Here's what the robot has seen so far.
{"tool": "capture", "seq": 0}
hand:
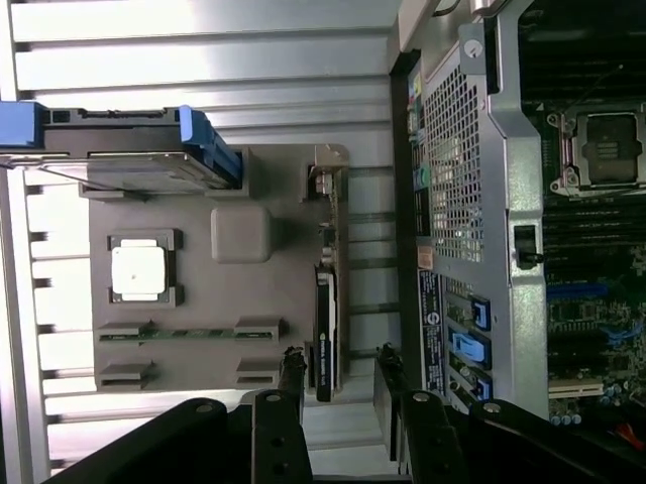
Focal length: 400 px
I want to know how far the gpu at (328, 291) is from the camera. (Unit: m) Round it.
The distance from the camera to the gpu at (328, 291) is 0.26 m.
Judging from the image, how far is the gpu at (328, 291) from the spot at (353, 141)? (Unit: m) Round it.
As the crow flies, the gpu at (328, 291) to the spot at (353, 141) is 0.15 m.
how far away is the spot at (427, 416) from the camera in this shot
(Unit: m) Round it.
The estimated depth of the spot at (427, 416) from the camera is 0.10 m.
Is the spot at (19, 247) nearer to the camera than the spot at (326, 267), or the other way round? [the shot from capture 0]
In the depth comparison of the spot at (326, 267) and the spot at (19, 247), the closer one is the spot at (326, 267).
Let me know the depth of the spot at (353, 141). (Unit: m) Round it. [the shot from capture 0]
The distance from the camera to the spot at (353, 141) is 0.34 m.
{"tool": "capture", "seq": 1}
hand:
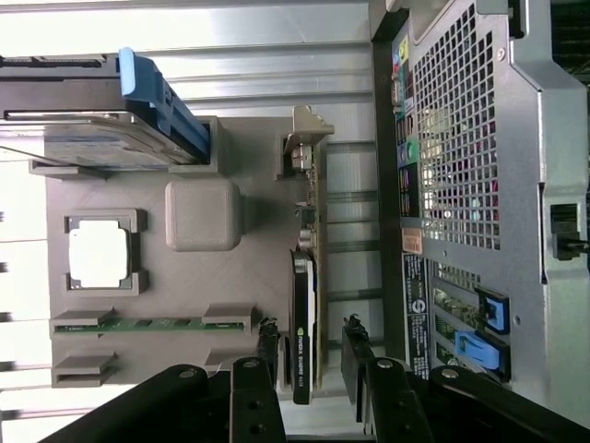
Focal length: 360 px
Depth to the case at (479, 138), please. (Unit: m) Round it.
The case at (479, 138) appears at a camera distance of 0.16 m.
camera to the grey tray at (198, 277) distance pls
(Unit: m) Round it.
From the viewpoint of this photo, the grey tray at (198, 277) is 0.29 m away.
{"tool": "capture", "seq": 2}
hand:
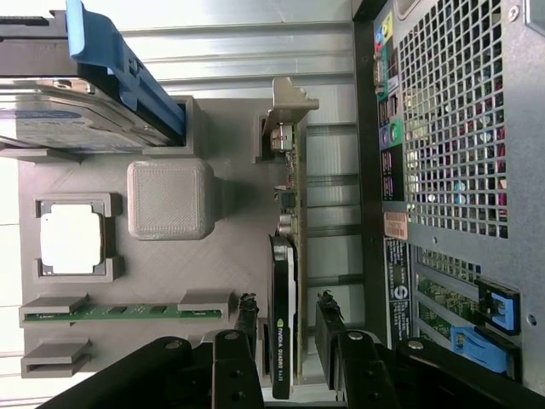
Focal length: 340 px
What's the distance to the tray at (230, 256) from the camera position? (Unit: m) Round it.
The image puts the tray at (230, 256) at a depth of 0.26 m.
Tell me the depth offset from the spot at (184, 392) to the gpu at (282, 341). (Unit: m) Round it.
The difference in camera distance, the gpu at (282, 341) minus the spot at (184, 392), is 0.09 m.
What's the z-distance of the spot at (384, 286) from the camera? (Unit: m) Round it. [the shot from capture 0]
In camera coordinates, the spot at (384, 286) has a depth of 0.35 m.
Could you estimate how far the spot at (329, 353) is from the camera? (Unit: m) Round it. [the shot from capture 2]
Relative to the camera, the spot at (329, 353) sits at a depth of 0.11 m.
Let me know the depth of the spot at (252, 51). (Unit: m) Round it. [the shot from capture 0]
The spot at (252, 51) has a depth from the camera of 0.34 m.
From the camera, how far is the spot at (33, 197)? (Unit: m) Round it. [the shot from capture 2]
The spot at (33, 197) lies at roughly 0.24 m from the camera.
